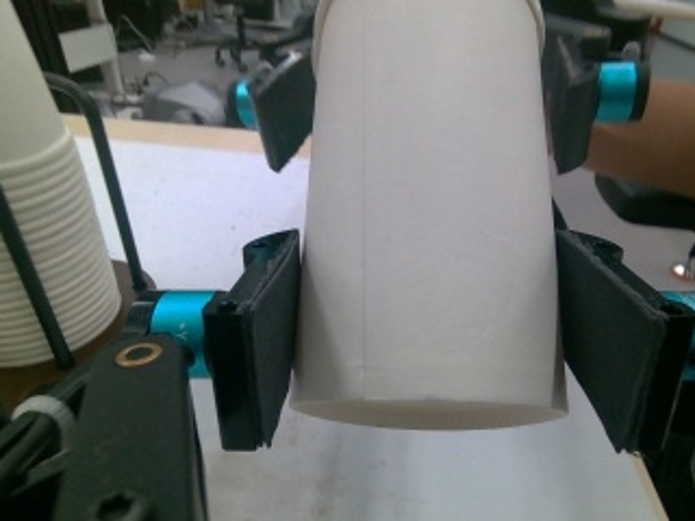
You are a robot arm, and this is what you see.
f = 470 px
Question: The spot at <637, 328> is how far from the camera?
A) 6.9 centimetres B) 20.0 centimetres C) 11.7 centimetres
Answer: A

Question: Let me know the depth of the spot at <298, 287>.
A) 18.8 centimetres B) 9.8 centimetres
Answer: B

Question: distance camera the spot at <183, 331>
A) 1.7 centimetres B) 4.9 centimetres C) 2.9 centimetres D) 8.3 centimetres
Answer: D

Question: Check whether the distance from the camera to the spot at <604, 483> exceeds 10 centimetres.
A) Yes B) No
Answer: A

